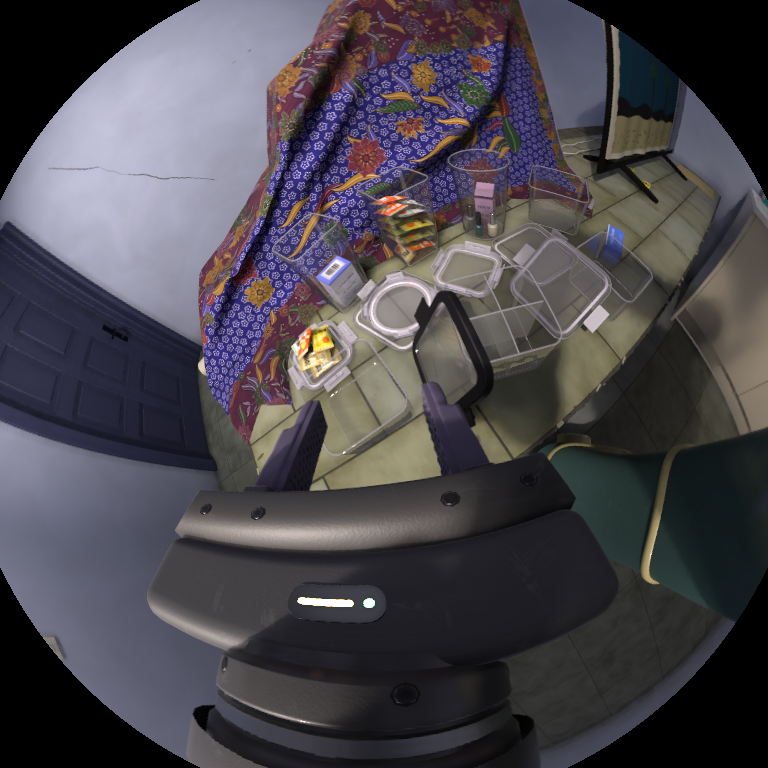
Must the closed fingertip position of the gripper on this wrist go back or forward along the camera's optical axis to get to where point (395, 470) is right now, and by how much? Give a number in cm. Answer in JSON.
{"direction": "forward", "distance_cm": 21.1}

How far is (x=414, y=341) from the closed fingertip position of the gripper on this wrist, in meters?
0.256

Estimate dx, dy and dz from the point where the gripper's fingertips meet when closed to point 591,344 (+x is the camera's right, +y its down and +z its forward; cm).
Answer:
(34.5, -7.8, 16.7)

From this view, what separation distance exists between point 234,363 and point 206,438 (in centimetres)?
136.7

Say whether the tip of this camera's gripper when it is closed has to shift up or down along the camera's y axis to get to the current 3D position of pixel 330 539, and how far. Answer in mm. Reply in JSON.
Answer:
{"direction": "down", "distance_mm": 21}

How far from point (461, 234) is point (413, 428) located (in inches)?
16.24

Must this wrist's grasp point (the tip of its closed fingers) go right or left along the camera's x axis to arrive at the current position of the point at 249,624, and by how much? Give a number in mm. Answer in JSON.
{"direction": "left", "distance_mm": 19}

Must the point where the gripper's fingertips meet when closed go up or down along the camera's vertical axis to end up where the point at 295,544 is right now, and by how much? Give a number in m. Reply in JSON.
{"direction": "down", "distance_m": 0.023}

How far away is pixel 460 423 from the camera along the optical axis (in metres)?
0.103

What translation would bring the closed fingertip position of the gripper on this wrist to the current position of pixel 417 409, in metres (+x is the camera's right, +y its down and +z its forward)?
(0.057, 0.025, 0.230)

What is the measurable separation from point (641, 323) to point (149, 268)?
2.285m

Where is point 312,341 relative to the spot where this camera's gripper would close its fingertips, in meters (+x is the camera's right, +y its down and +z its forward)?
(-0.118, -0.088, 0.282)

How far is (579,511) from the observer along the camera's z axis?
48.6 cm

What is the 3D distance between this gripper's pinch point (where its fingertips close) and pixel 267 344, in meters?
0.443

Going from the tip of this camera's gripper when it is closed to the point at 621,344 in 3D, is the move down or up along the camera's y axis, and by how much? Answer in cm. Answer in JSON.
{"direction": "up", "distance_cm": 8.0}

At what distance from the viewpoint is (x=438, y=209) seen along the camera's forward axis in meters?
0.499

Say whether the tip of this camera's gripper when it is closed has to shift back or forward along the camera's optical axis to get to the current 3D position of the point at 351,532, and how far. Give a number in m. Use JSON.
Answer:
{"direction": "back", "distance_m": 0.101}

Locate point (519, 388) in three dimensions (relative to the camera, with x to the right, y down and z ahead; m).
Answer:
(0.200, 0.007, 0.342)

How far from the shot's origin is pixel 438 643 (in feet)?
0.082

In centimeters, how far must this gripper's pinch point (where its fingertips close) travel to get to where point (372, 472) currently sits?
25.1
